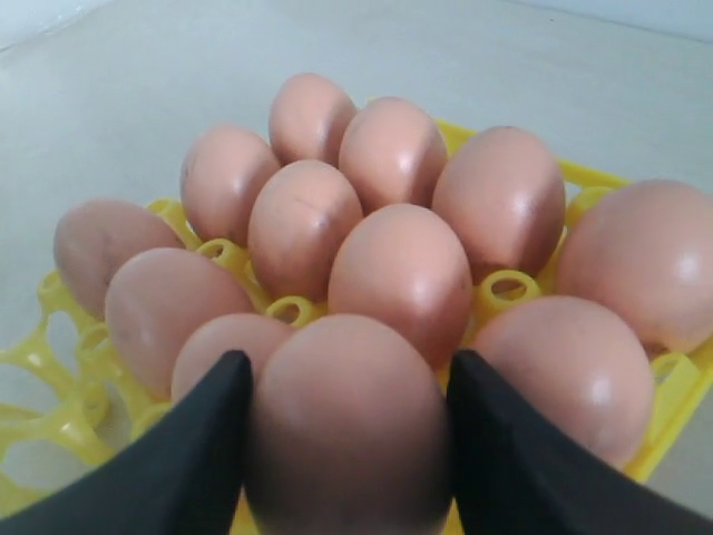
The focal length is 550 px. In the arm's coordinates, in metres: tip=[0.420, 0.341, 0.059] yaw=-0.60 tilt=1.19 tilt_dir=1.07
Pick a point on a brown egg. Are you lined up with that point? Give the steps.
Brown egg: pixel (348, 424)
Where the gripper would land if lowered vertically: (352, 390)
Offset right in the image ≈ 0.004 m
Offset up in the image ≈ -0.020 m
Image right, in the arm's axes = (cos(yaw), sin(yaw)) = (cos(-0.60), sin(-0.60)) = (0.825, -0.565)
Image up, in the arm's axes = (-sin(yaw), cos(yaw)) = (0.565, 0.825)
Move = offset right · image right + offset up · image up = 0.004 · (0.825, -0.565) + (-0.020) · (0.565, 0.825) = (-0.008, -0.019) m
New position = tip + move = (0.420, 0.341) + (-0.008, -0.019) = (0.412, 0.322) m
Distance to move = √((-0.008)² + (-0.019)²) = 0.021 m
Lined up (within 0.02 m)? 0.021 ≥ 0.02, so no
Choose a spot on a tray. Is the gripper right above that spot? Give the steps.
Tray: pixel (507, 292)
Where the gripper would land if lowered vertically: (352, 390)
Offset right in the image ≈ 0.042 m
Offset up in the image ≈ 0.047 m
Image right, in the arm's axes = (cos(yaw), sin(yaw)) = (cos(-0.60), sin(-0.60)) = (0.825, -0.565)
Image up, in the arm's axes = (-sin(yaw), cos(yaw)) = (0.565, 0.825)
Move = offset right · image right + offset up · image up = 0.042 · (0.825, -0.565) + 0.047 · (0.565, 0.825) = (0.061, 0.015) m
New position = tip + move = (0.420, 0.341) + (0.061, 0.015) = (0.481, 0.356) m
Distance to move = √(0.061² + 0.015²) = 0.063 m
Lined up (within 0.02 m)? 0.063 ≥ 0.02, so no
